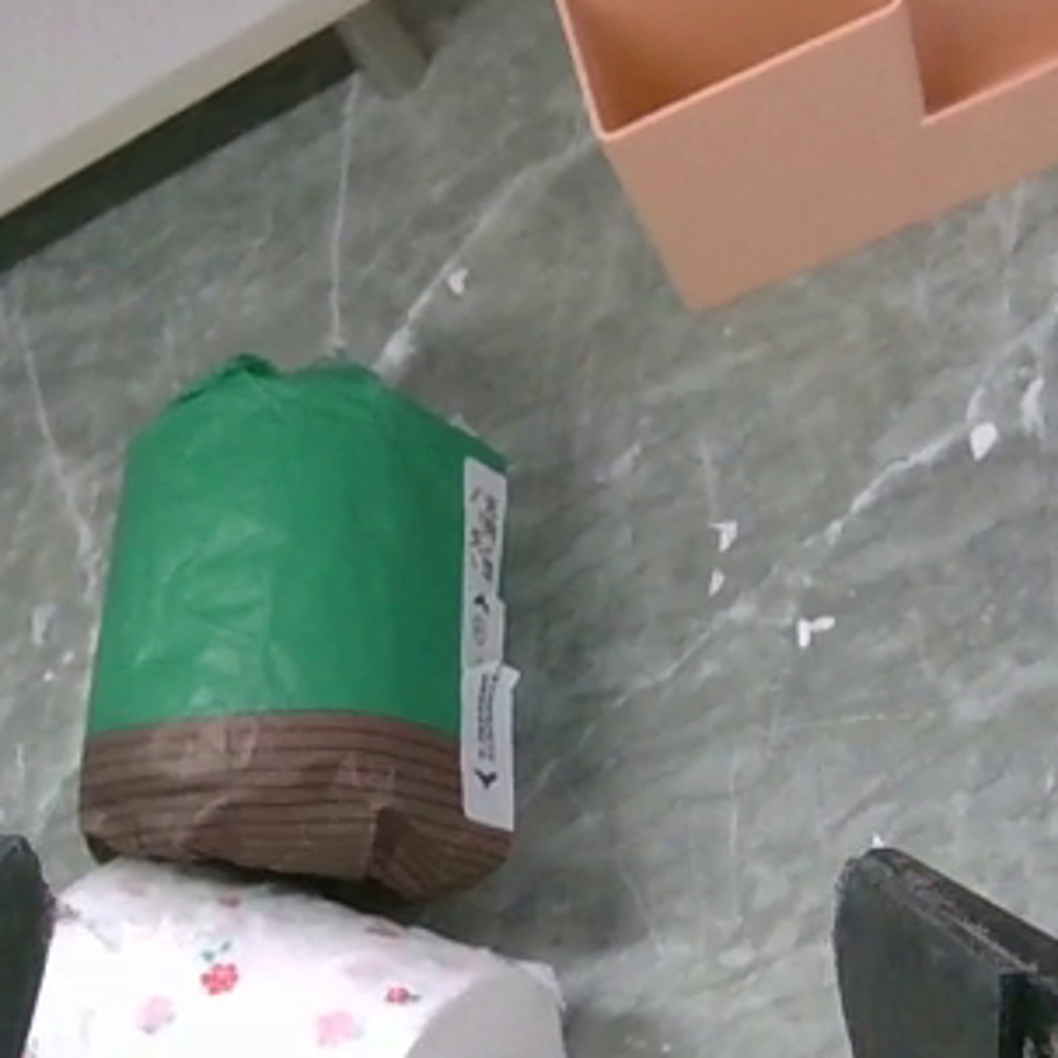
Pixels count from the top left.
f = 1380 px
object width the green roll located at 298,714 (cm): 11.1
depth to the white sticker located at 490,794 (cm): 36.5
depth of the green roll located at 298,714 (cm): 34.3
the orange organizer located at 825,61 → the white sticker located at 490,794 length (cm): 21.0
